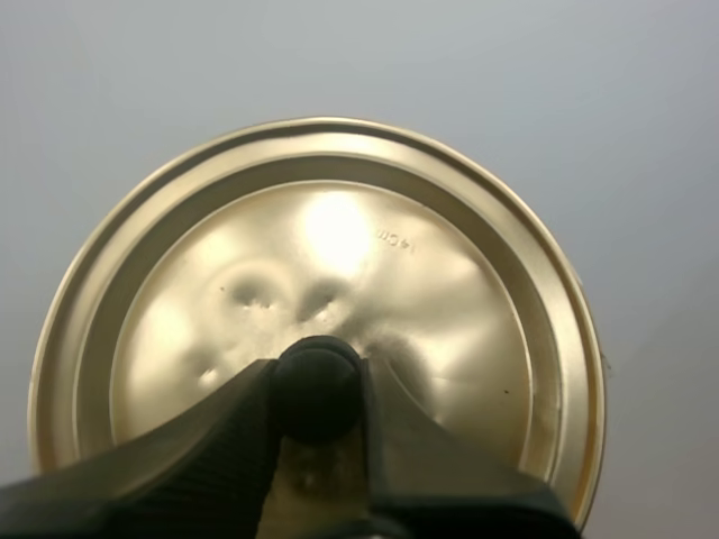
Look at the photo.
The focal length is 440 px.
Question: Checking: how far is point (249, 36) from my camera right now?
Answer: It's about 35.5 cm away.

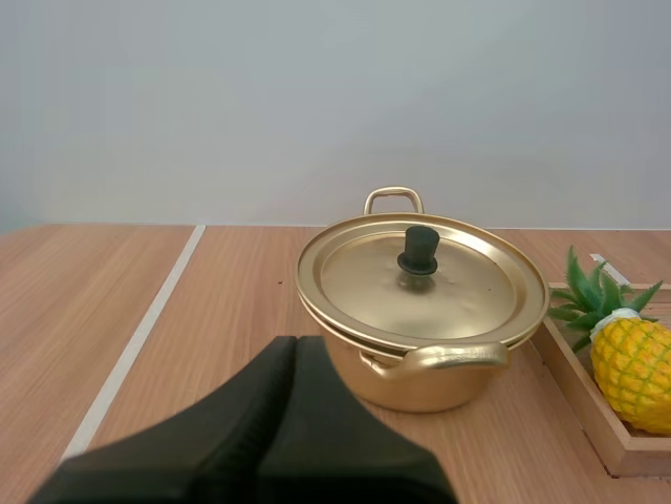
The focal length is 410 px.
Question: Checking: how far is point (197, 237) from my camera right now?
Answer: It's about 46.0 cm away.

